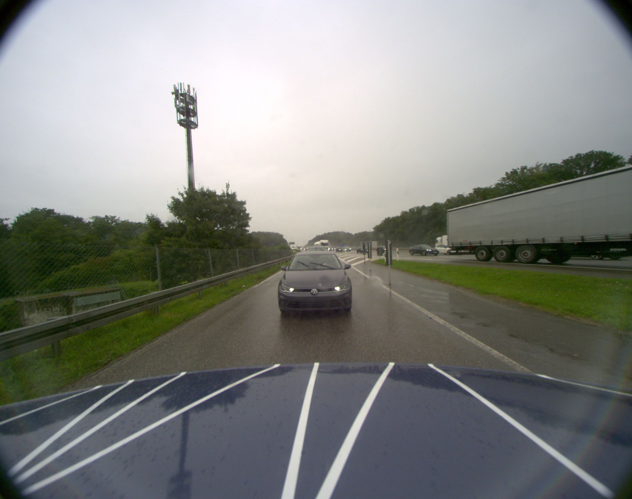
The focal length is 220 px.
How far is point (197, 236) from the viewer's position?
579 inches

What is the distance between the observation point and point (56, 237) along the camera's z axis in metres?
55.3

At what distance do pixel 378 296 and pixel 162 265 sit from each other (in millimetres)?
12973

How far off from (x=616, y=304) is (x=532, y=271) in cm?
471

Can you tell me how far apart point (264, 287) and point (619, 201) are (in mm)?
14777

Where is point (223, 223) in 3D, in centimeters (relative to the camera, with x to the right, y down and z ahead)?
(-685, -210, 1616)

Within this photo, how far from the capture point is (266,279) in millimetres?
13044

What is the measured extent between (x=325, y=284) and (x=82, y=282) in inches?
1956

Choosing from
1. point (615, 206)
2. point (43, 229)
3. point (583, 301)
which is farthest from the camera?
point (43, 229)

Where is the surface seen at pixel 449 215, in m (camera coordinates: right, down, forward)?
(10.49, -2.87, 17.53)

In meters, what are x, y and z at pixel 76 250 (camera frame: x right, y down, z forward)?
(-66.40, -0.34, 61.14)

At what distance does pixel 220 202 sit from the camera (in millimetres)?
16855

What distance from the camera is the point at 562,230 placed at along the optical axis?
10.6m

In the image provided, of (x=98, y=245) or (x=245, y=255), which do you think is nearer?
(x=245, y=255)

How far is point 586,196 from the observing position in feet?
32.0

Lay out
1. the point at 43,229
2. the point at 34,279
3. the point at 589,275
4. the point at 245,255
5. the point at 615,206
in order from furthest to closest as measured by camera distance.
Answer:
1. the point at 43,229
2. the point at 34,279
3. the point at 245,255
4. the point at 615,206
5. the point at 589,275

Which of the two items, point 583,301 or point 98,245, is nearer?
point 583,301

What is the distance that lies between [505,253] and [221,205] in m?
19.0

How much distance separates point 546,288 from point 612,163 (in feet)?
317

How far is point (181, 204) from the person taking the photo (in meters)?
16.1

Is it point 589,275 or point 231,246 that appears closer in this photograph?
point 589,275

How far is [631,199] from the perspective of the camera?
8.49 m

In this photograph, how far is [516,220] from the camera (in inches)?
496
